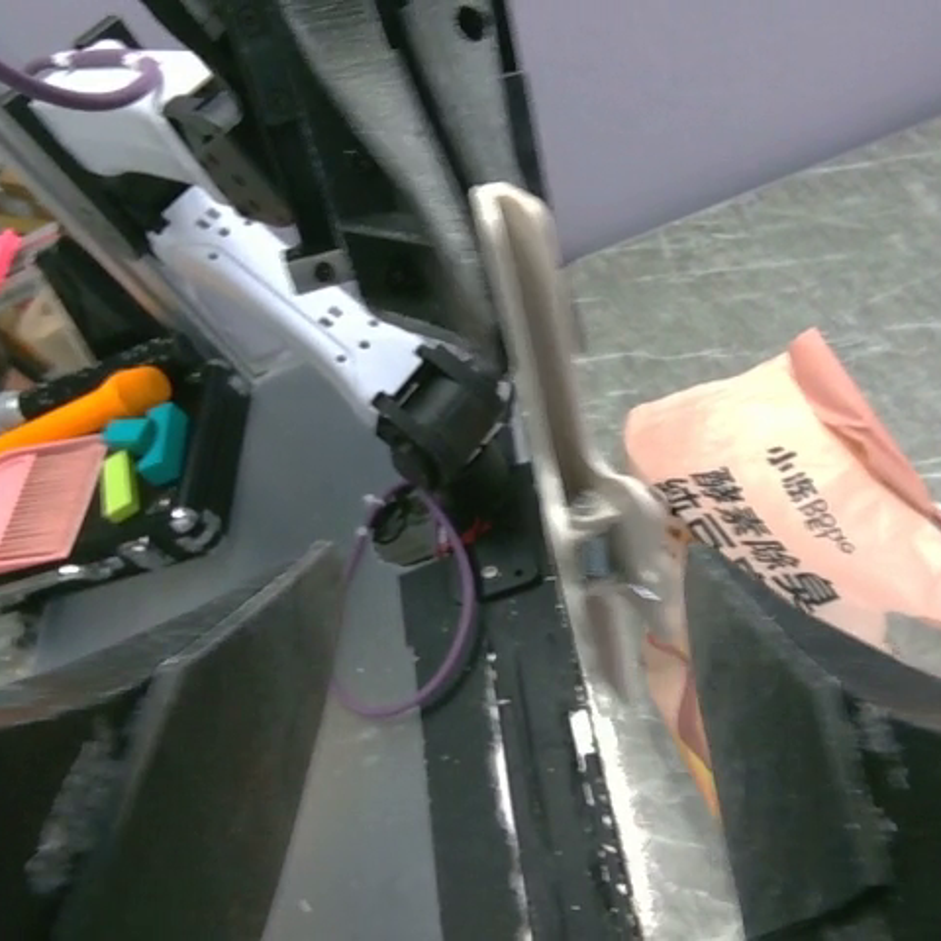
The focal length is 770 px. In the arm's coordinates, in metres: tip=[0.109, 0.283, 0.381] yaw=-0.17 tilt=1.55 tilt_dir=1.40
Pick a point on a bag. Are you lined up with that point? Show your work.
Bag: at (818, 528)
Spot straight below the gripper: (748, 893)
Error right in the picture ≈ 0.072 m
Error up in the picture ≈ 0.125 m
Picture right, in the arm's axes = (cos(yaw), sin(yaw)) = (cos(-0.17), sin(-0.17)) = (0.986, -0.169)
Picture up, in the arm's axes = (-sin(yaw), cos(yaw)) = (0.169, 0.986)
Move = error right × picture right + error up × picture up = 0.072 × (0.986, -0.169) + 0.125 × (0.169, 0.986) = (0.092, 0.111) m
New position = tip + move = (0.109, 0.283) + (0.092, 0.111) = (0.201, 0.394) m
Distance to move = √(0.092² + 0.111²) = 0.144 m
Lined up (within 0.02 m)? 0.144 ≥ 0.02, so no
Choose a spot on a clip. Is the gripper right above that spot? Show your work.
Clip: at (545, 391)
Spot straight below the gripper: (748, 893)
Error right in the picture ≈ 0.011 m, ignoring height (the point only appears left of the landing spot because of the viewpoint)
Error up in the picture ≈ 0.030 m
Picture right, in the arm's axes = (cos(yaw), sin(yaw)) = (cos(-0.17), sin(-0.17)) = (0.986, -0.169)
Picture up, in the arm's axes = (-sin(yaw), cos(yaw)) = (0.169, 0.986)
Move = error right × picture right + error up × picture up = 0.011 × (0.986, -0.169) + 0.030 × (0.169, 0.986) = (0.016, 0.028) m
New position = tip + move = (0.109, 0.283) + (0.016, 0.028) = (0.125, 0.311) m
Distance to move = √(0.016² + 0.028²) = 0.032 m
Lined up (within 0.02 m)? 0.032 ≥ 0.02, so no
